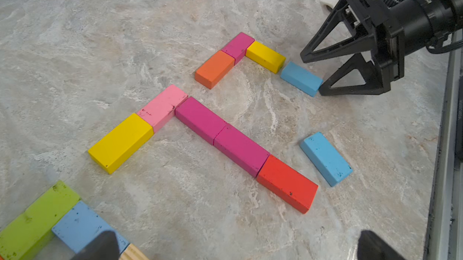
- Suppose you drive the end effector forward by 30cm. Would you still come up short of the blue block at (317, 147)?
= No.
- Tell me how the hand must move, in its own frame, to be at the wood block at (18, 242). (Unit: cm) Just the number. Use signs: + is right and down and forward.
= (-17.7, 10.1, 6.9)
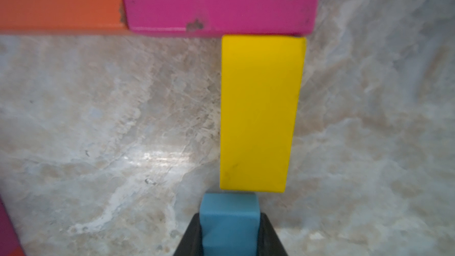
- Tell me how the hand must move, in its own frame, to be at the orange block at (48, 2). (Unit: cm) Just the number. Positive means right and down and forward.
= (-6.2, -9.7, 0.5)
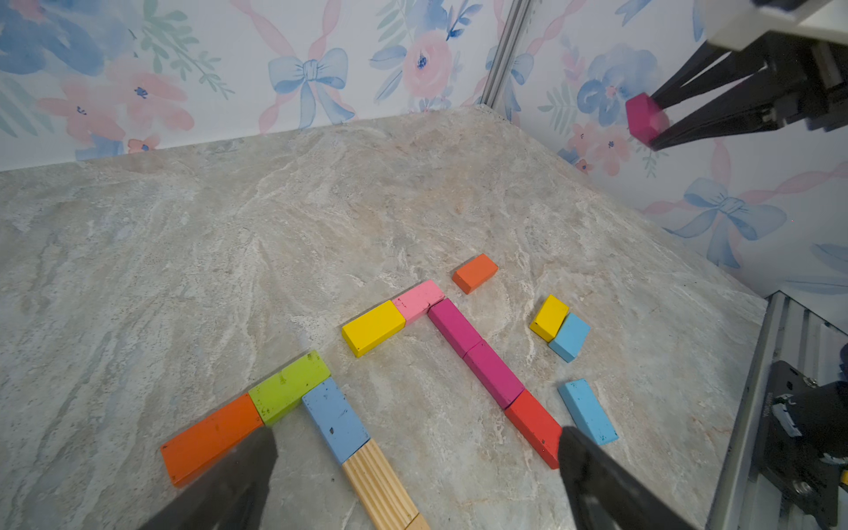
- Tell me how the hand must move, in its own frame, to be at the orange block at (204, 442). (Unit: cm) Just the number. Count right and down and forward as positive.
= (-15.7, 11.7, 7.8)
